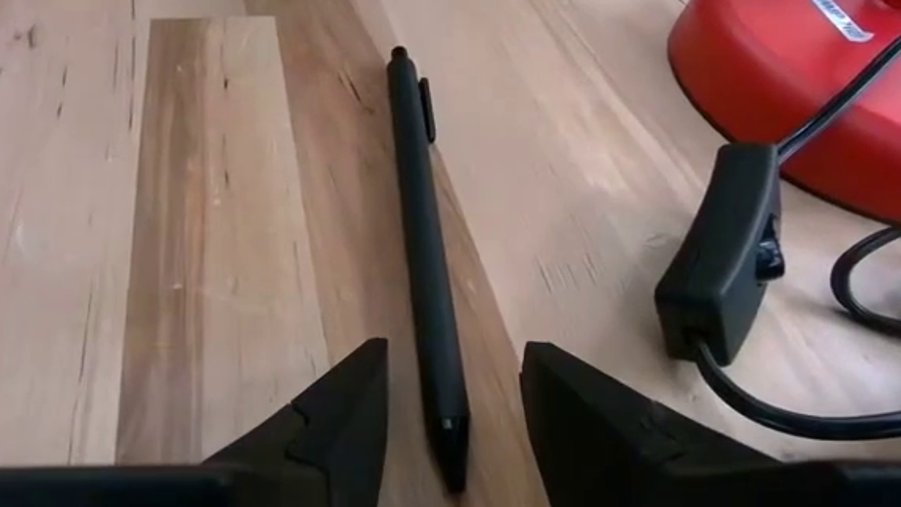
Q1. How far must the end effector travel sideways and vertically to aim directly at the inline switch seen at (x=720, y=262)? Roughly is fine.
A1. Right 6 centimeters / up 2 centimeters

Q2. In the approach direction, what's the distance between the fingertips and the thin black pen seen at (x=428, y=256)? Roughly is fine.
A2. Roughly 3 centimeters

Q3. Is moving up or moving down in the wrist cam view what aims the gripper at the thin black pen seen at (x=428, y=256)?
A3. Up

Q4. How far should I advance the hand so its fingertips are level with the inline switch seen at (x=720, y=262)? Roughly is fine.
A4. Roughly 1 centimeter

